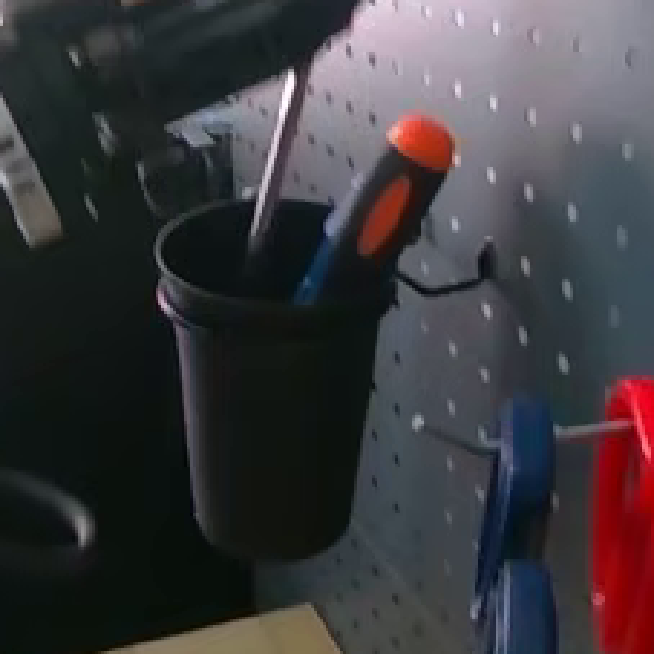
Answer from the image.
The arm nudges the blue tape directly toward the black cup. In which image direction does the blue tape move, left or right? Format: JSON

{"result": "left"}

Suppose this picture is shown in an ordinary, unmirrored preview. Does the blue tape appear on the left or right side of the black cup? Format: JSON

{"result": "right"}

Flicking between left and right images of a stereo camera here, which would appear to jump less: the blue tape or the black cup? Format: JSON

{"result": "the black cup"}

Does the black cup miss out on being the less distant of it and the blue tape from the lens? Format: JSON

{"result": "yes"}

